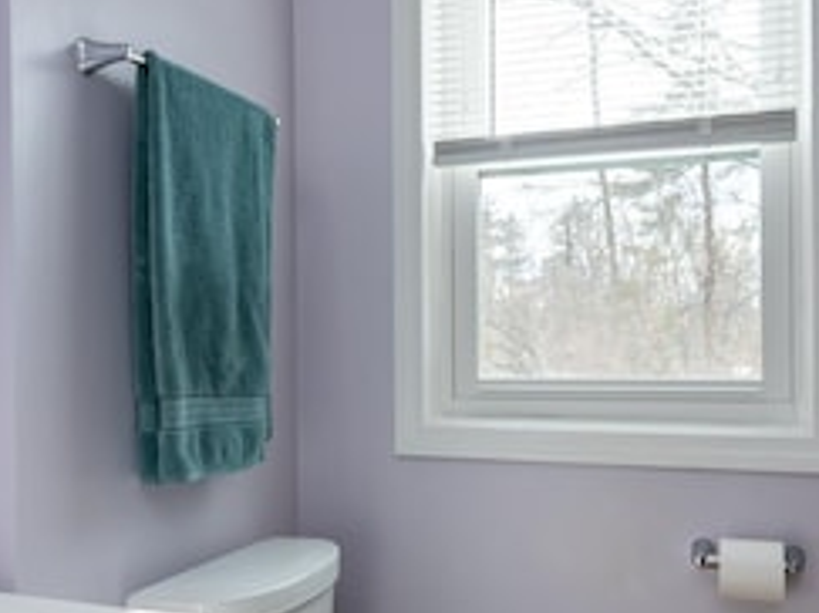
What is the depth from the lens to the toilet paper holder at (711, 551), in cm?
169.1
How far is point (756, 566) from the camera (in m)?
1.63
